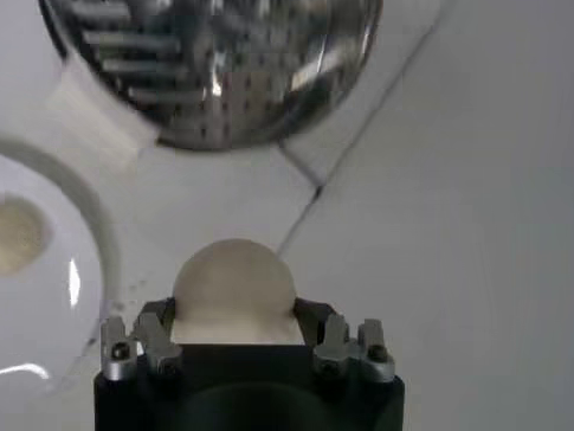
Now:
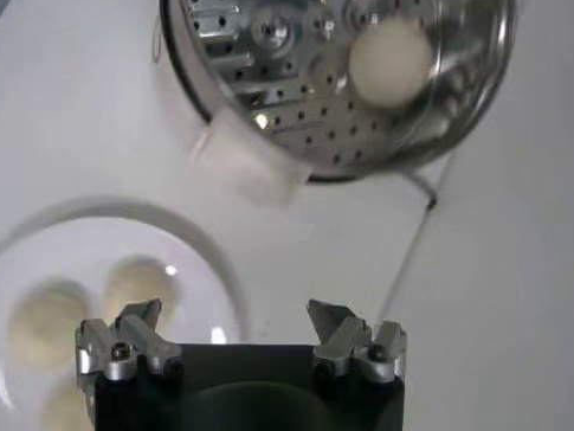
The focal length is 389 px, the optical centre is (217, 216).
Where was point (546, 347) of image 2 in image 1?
hidden
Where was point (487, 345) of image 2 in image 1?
hidden
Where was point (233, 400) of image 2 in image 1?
on the gripper
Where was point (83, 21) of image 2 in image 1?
out of view
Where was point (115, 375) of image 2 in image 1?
on the gripper
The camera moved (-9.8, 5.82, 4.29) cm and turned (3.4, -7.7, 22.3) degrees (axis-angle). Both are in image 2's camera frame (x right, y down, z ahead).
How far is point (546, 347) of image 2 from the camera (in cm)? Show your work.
Match in image 1: hidden, so can't triangulate
Depth ≈ 58.9 cm
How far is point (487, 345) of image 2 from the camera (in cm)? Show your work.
Match in image 1: hidden, so can't triangulate
Depth ≈ 55.9 cm
